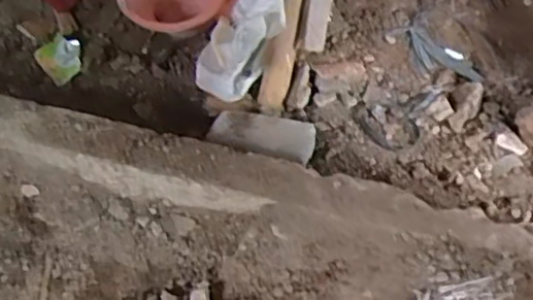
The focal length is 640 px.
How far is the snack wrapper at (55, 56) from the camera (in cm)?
142.8
